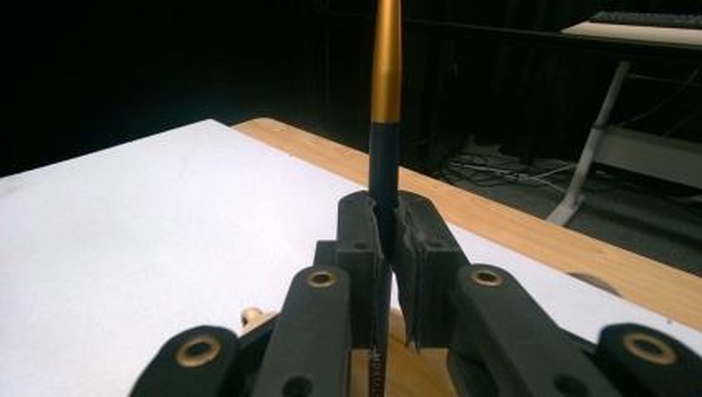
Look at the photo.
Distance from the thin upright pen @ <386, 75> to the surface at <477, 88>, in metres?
The segment joining the surface at <477, 88> and the thin upright pen @ <386, 75> has a length of 1.96 m.

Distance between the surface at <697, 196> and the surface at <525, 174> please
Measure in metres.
The estimated distance from the surface at <525, 174> to the surface at <697, 196> is 0.68 m.

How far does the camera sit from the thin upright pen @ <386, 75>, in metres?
In this image, the depth of the thin upright pen @ <386, 75> is roughly 0.09 m.

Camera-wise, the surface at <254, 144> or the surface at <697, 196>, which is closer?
The surface at <254, 144> and the surface at <697, 196> differ in depth, and the closer of them is the surface at <254, 144>.

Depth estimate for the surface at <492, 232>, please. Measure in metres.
Along the camera's viewing axis, the surface at <492, 232> is 0.36 m out.

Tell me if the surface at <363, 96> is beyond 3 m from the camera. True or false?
False.

